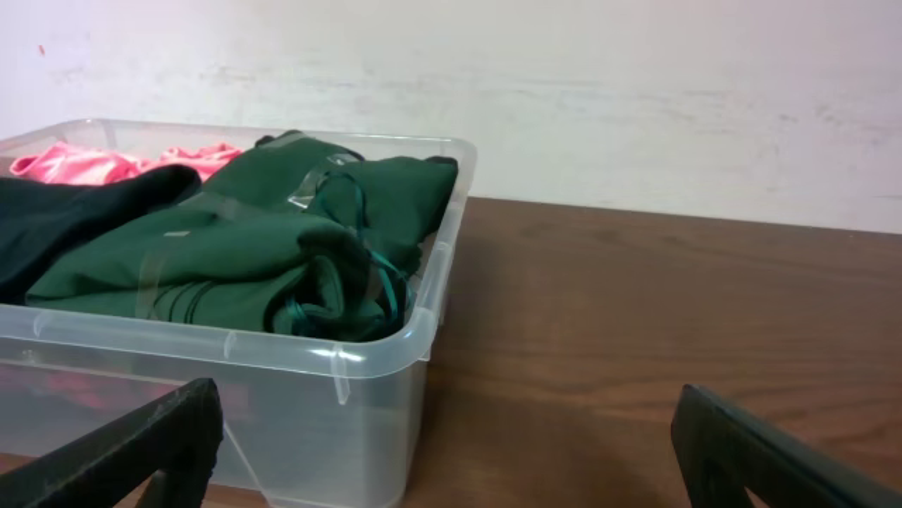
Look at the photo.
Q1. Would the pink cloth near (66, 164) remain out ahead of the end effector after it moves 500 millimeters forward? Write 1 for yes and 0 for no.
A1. 0

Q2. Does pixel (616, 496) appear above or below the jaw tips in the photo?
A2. below

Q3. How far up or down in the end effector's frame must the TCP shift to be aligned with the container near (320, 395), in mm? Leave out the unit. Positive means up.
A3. -55

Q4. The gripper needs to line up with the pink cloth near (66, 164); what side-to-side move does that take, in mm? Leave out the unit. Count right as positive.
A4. -289

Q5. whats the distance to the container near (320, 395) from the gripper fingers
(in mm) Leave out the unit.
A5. 101

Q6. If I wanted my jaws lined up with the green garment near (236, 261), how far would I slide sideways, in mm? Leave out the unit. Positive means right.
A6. -81

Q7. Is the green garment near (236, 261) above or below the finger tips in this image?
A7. above

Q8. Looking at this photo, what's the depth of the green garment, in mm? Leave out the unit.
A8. 174

